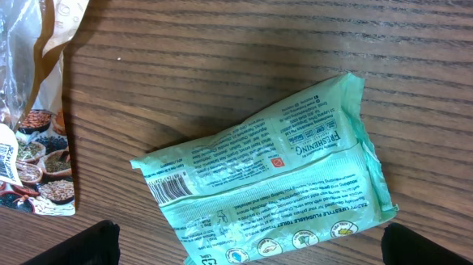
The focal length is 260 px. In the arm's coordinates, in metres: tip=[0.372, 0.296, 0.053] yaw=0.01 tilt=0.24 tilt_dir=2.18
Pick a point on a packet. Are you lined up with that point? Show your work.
Packet: pixel (267, 188)
Spot straight below the gripper: (266, 195)
Gap right in the picture ≈ 0.001 m
Gap up in the picture ≈ 0.004 m
Picture right, in the arm's axes = (cos(yaw), sin(yaw)) = (cos(0.01), sin(0.01)) = (1.000, 0.010)
Picture up, in the arm's axes = (-sin(yaw), cos(yaw)) = (-0.010, 1.000)
Move = gap right × picture right + gap up × picture up = 0.001 × (1.000, 0.010) + 0.004 × (-0.010, 1.000) = (0.001, 0.004) m
Target = tip + move = (0.372, 0.296) + (0.001, 0.004) = (0.373, 0.300) m
Length of the move = √(0.001² + 0.004²) = 0.004 m
Lined up (within 0.02 m)? 0.004 < 0.02, so yes
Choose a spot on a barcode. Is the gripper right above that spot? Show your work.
Barcode: pixel (168, 187)
Spot straight below the gripper: (266, 195)
Gap right in the picture ≈ -0.051 m
Gap up in the picture ≈ 0.000 m
Picture right, in the arm's axes = (cos(yaw), sin(yaw)) = (cos(0.01), sin(0.01)) = (1.000, 0.010)
Picture up, in the arm's axes = (-sin(yaw), cos(yaw)) = (-0.010, 1.000)
Move = gap right × picture right + gap up × picture up = -0.051 × (1.000, 0.010) + 0.000 × (-0.010, 1.000) = (-0.051, -0.001) m
Target = tip + move = (0.372, 0.296) + (-0.051, -0.001) = (0.321, 0.295) m
Length of the move = √((-0.051)² + (-0.001)²) = 0.051 m
Lined up (within 0.02 m)? 0.051 ≥ 0.02, so no
